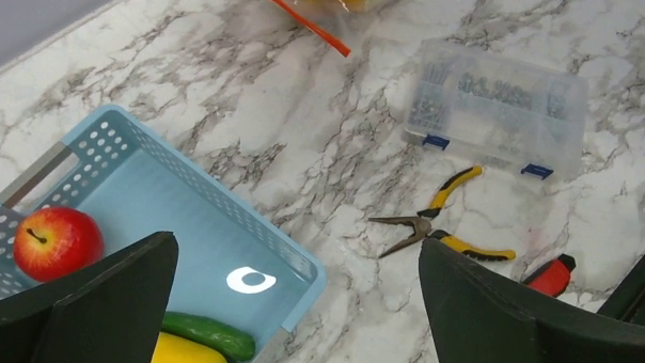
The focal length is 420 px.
What left-right shift would put the TCP in line with the red apple seen at column 58, row 243, in mm? No need to be exact. Reply in plain English. I need to move sideways to line up with the red apple seen at column 58, row 243, and the move is 237 millimetres left.
How far must the arm move sideways so the gripper is aligned with the blue basket seen at column 233, row 243, in mm? No need to be exact. Reply in plain English. The side-to-side move that centers the gripper on the blue basket seen at column 233, row 243 is 81 millimetres left.
how far is the red apple seen at column 58, row 243 in front of gripper along the direction its pointing
(in mm) No need to be exact. Reply in plain English. The remaining forward travel before the fingers are even with the red apple seen at column 58, row 243 is 139 millimetres.
Under 100 millimetres from my fingertips to the green cucumber seen at column 208, row 335? no
How far forward must the end effector still travel before its fingertips come level with the blue basket seen at column 233, row 243, in mm? No need to be exact. Reply in plain English. Moving straight along its axis, the tool tip reaches the level of the blue basket seen at column 233, row 243 after 177 millimetres.
